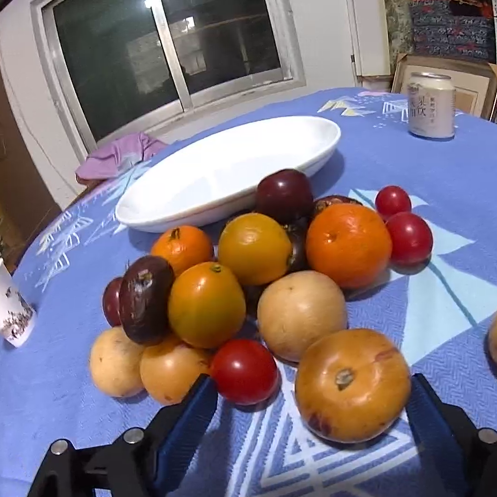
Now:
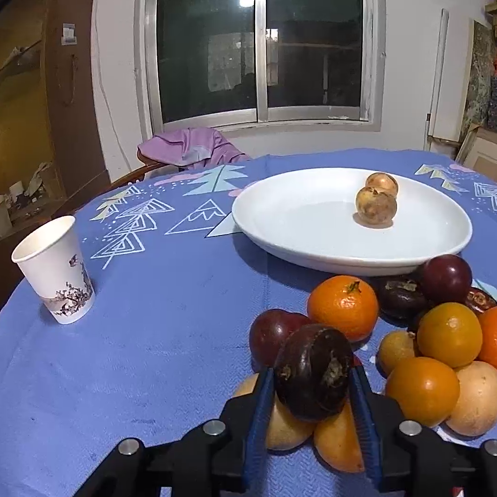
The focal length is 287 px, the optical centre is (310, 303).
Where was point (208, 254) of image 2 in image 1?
[111, 249]
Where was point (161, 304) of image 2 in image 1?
[74, 303]
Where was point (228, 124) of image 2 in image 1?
[158, 122]
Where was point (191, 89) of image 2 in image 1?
[114, 102]
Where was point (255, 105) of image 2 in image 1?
[177, 96]
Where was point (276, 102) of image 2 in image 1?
[200, 87]
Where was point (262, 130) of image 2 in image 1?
[190, 118]
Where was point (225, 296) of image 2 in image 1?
hidden
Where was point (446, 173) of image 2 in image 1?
[351, 101]
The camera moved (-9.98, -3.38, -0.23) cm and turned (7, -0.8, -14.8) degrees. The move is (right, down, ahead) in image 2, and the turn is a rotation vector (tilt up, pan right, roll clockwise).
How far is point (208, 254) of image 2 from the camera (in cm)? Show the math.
Same point in image 1: (111, 249)
Lens distortion: too large to triangulate
Estimated depth: about 27.4 cm
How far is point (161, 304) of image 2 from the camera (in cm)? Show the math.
Same point in image 1: (74, 303)
Lens distortion: too large to triangulate
Estimated depth: about 21.9 cm
